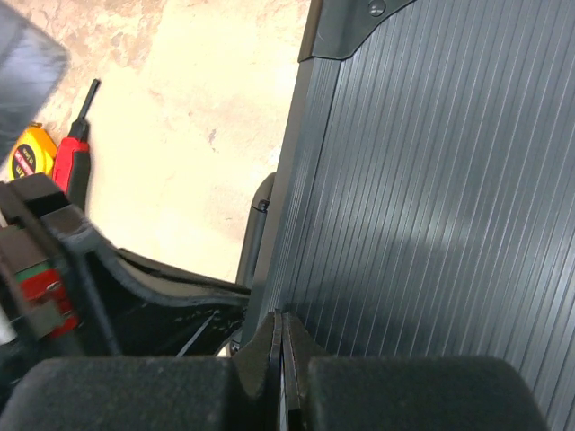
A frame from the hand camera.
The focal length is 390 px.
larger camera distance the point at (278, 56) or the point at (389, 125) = the point at (278, 56)
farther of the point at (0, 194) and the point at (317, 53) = the point at (317, 53)
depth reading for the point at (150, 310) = 138 millimetres
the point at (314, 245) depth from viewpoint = 148 millimetres
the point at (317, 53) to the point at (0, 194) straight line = 116 millimetres
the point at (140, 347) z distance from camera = 142 millimetres
